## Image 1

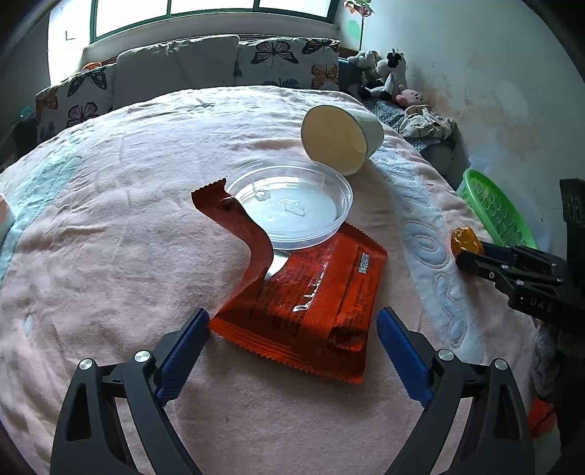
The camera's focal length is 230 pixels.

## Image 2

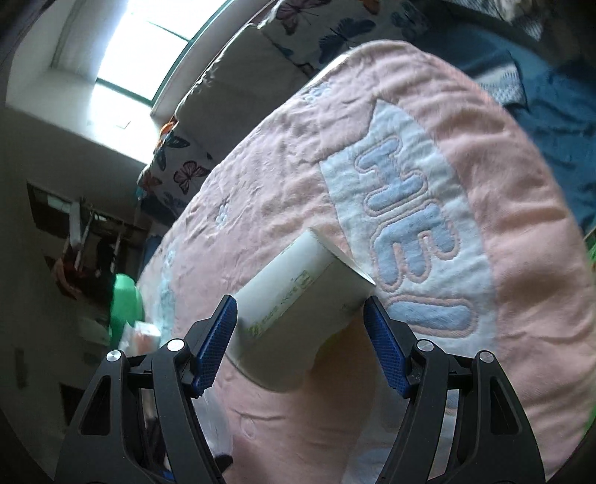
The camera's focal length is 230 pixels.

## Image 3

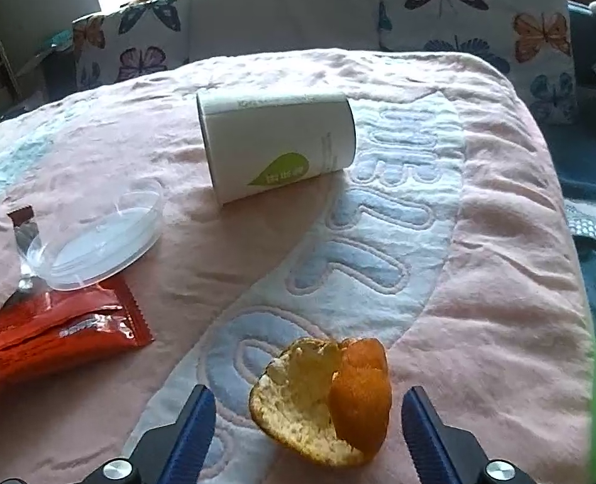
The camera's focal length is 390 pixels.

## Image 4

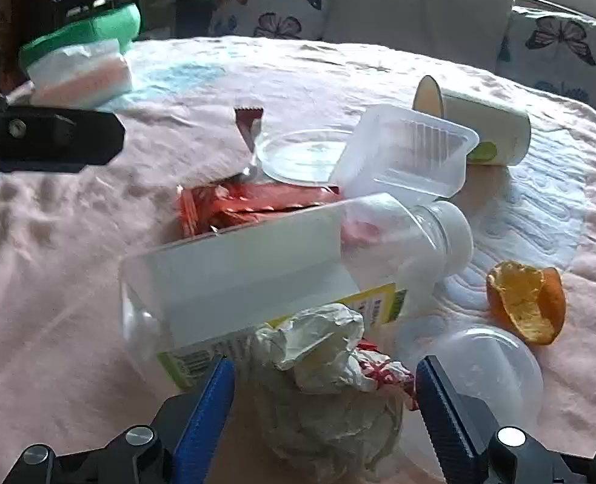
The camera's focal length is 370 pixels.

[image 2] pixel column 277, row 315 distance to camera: 5 in
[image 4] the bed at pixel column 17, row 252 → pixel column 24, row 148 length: 8 in
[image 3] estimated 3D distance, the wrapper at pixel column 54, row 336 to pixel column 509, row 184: 10 in
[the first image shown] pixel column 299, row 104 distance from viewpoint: 13 in
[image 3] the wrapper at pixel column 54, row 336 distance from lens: 6 in
